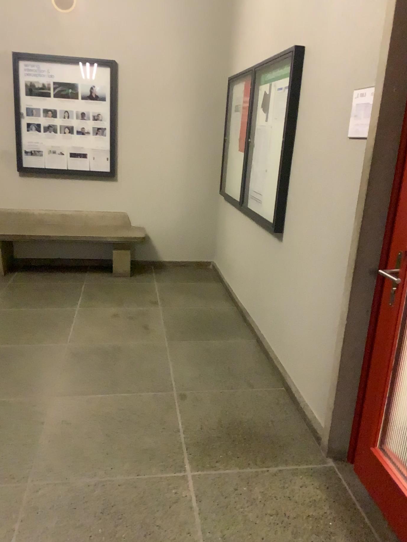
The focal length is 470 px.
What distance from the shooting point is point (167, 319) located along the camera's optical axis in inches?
149

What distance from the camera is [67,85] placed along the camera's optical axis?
4670 millimetres

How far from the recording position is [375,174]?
6.36ft

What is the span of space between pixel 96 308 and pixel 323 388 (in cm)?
215

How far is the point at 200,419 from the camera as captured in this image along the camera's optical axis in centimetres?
253

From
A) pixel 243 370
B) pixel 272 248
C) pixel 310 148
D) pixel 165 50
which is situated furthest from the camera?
pixel 165 50

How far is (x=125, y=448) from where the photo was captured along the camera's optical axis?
226 centimetres

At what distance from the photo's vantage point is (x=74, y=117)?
4.73m

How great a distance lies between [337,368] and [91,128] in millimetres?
3665

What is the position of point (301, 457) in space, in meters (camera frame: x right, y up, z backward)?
(0.47, -0.90, -2.28)

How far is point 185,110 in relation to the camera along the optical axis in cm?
490

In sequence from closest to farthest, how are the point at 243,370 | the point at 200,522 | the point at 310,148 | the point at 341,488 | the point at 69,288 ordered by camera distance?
the point at 200,522 < the point at 341,488 < the point at 310,148 < the point at 243,370 < the point at 69,288

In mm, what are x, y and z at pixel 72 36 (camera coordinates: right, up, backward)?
(-1299, 2312, -4603)

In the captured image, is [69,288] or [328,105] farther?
[69,288]

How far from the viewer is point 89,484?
2032 mm

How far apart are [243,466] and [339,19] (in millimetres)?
2182

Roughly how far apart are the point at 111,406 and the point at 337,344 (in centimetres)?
126

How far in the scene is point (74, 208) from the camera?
16.2 ft

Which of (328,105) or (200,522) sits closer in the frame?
(200,522)

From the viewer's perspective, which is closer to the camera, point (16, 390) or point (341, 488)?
point (341, 488)

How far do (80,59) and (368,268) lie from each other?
3.84 metres

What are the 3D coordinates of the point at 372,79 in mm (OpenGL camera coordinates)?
(703, 797, -1944)

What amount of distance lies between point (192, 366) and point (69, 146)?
2.86 meters
